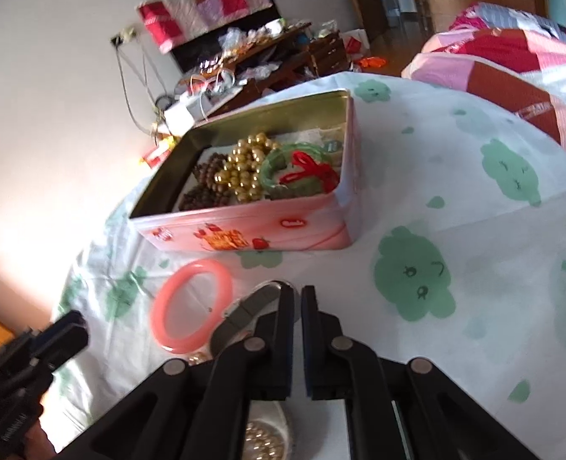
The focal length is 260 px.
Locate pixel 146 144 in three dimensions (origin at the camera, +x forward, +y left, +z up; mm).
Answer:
(1291, 797, 495)

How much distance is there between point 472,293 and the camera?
0.354 ft

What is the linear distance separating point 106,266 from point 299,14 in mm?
2285

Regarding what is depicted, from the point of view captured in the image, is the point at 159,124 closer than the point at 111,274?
No

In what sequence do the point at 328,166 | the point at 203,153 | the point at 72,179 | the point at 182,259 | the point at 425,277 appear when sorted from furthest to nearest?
the point at 72,179, the point at 203,153, the point at 182,259, the point at 328,166, the point at 425,277

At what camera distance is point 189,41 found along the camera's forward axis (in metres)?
1.073

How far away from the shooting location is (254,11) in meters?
1.226

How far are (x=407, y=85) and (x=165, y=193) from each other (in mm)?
304

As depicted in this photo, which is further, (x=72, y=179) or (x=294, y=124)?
(x=72, y=179)

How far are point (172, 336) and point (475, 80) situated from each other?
20.65 inches

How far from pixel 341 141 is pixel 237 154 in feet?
0.333

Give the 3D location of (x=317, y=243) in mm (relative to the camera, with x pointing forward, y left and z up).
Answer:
(163, -22, -9)

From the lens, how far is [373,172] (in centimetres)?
19.2

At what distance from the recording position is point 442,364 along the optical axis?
0.095m

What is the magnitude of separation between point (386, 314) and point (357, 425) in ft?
0.281

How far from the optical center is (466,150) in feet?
0.531

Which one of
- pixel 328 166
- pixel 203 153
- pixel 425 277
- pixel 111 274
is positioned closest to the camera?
pixel 425 277

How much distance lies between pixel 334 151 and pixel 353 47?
8.347 ft

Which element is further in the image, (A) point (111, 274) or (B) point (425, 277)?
(A) point (111, 274)

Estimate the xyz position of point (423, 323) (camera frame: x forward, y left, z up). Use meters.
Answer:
(0.113, -0.072, -0.049)

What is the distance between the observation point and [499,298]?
0.320 feet

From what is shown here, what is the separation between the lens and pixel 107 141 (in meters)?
1.112

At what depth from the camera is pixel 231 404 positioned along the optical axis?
55 millimetres
